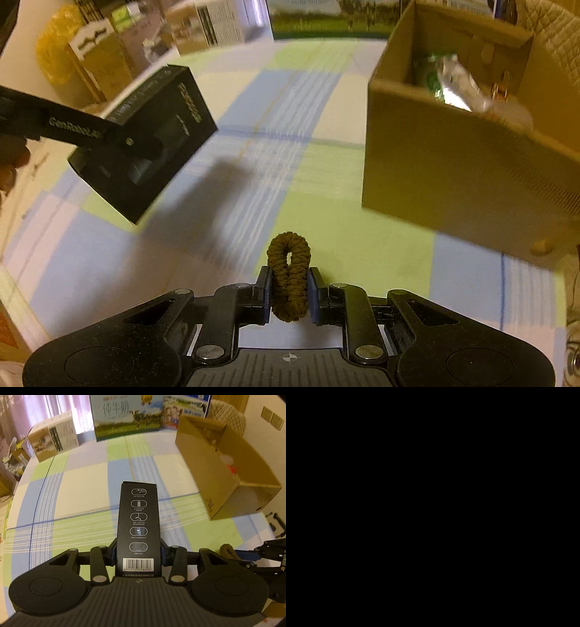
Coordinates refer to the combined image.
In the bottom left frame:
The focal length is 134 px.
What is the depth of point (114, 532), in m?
0.271
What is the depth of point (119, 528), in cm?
12.7
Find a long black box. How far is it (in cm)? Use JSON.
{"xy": [138, 520], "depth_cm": 13.2}
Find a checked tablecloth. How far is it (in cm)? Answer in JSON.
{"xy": [80, 488], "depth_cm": 33.3}
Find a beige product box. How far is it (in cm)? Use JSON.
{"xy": [53, 440], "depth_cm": 36.3}
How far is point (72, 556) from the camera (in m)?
0.079
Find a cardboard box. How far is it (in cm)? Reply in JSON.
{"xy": [223, 470], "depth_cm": 21.5}
